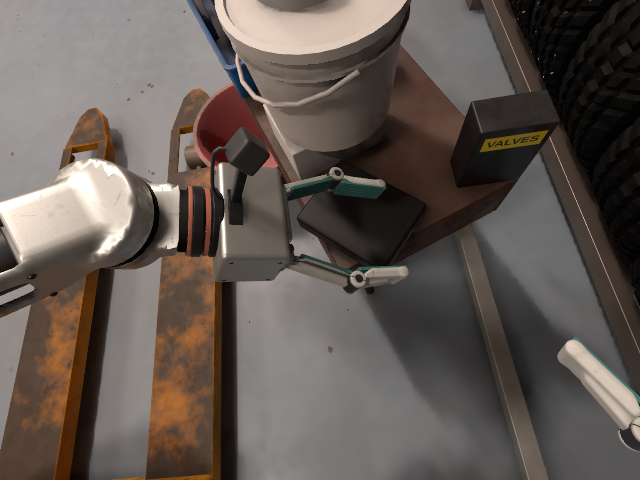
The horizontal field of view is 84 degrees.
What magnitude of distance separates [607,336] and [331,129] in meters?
0.81

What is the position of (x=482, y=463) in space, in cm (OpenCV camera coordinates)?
(34.4, 47.3, 75.3)

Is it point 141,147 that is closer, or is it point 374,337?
point 374,337

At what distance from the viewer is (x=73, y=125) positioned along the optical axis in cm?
128.1

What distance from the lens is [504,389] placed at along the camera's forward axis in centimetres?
76.7

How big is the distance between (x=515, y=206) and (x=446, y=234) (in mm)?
468

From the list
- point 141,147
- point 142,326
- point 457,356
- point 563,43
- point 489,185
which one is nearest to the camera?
point 489,185

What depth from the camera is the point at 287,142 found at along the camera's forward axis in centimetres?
51.5

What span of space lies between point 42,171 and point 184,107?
563 millimetres

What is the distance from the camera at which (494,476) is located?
0.74m

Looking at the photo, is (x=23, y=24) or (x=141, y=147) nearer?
(x=141, y=147)

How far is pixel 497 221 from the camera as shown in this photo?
3.084 ft

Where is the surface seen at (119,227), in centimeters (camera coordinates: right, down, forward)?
(-14.7, -0.9, 26.1)

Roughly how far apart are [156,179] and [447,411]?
1.05 meters

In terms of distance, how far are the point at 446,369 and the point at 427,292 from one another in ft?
0.60

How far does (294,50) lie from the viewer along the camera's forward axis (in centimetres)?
33.4

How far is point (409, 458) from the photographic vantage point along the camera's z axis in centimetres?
77.4

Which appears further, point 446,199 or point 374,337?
point 374,337

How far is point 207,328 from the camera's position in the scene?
853 millimetres

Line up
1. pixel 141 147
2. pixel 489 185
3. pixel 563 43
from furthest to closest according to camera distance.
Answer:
pixel 141 147 → pixel 563 43 → pixel 489 185

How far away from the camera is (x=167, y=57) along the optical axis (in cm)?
134.4

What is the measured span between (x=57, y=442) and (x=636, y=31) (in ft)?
4.44

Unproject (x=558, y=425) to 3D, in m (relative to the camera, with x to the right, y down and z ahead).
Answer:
(0.509, 0.396, 0.759)
